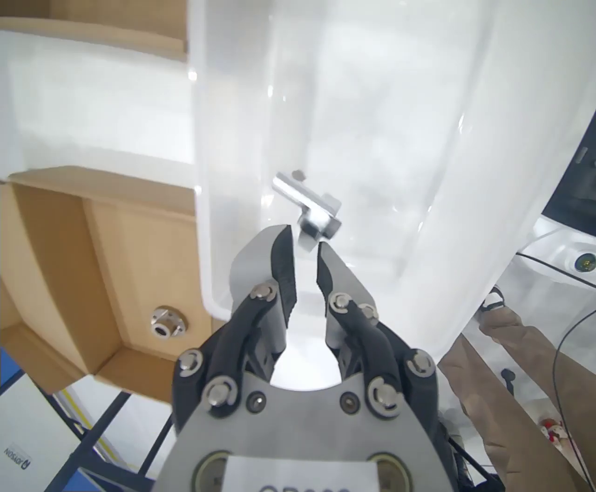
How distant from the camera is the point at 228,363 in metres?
0.068

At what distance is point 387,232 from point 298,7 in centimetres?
20.8

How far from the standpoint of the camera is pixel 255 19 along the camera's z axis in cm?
16.3

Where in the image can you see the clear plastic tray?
[205,261]

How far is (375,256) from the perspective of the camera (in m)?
0.247

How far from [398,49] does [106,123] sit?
0.939 feet

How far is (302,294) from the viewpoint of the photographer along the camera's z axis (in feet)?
0.904

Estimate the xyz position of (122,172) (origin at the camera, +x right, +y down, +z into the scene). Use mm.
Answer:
(-196, -84, 240)

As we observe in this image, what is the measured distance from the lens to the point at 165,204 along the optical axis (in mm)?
214

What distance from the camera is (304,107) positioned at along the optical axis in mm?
193

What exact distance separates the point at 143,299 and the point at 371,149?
362 millimetres

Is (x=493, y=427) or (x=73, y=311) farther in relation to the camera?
(x=493, y=427)

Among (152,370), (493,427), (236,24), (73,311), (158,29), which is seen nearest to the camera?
(236,24)

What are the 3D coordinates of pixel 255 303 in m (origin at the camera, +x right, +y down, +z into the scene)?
(-0.017, 0.023, 0.090)

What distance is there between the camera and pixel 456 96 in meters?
0.174

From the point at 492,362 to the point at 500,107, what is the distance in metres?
1.467

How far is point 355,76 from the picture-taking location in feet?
0.584

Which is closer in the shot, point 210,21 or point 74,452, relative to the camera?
point 210,21
